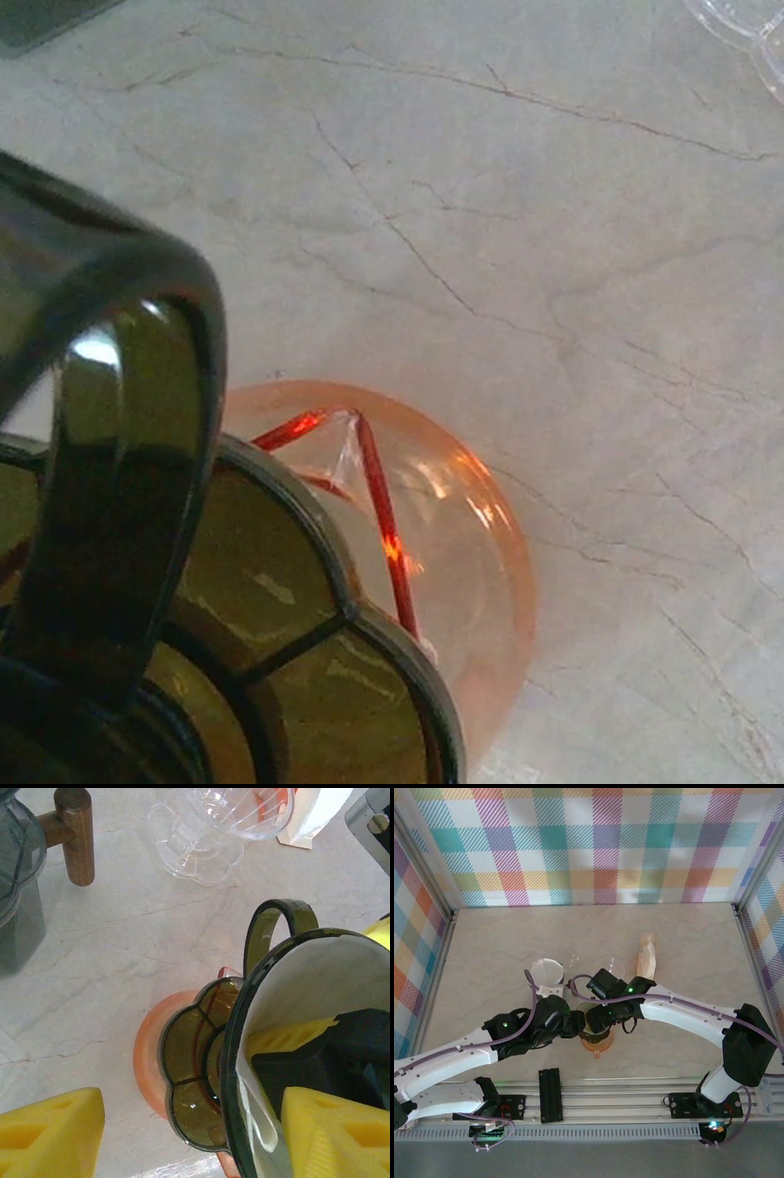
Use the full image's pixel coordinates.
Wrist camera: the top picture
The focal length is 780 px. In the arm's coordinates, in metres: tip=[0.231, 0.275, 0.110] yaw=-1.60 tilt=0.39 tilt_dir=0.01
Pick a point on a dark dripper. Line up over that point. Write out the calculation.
Dark dripper: at (296, 735)
Going straight down, the gripper lands at: (481, 575)
Error right in the picture: about -0.023 m
Error up in the picture: about 0.000 m
Picture right, in the arm's axes = (cos(yaw), sin(yaw)) = (cos(-1.60), sin(-1.60)) = (-0.029, -1.000)
Picture up, in the arm's axes = (-sin(yaw), cos(yaw)) = (1.000, -0.029)
Move = error right * picture right + error up * picture up = -0.023 * (-0.029, -1.000) + 0.000 * (1.000, -0.029) = (0.001, 0.023) m
Target = tip + move = (0.231, 0.275) + (0.001, 0.023) = (0.232, 0.298) m
Length of the move = sqrt(0.001^2 + 0.023^2) = 0.023 m
Lined up already (within 0.02 m)? 0.023 >= 0.02, so no
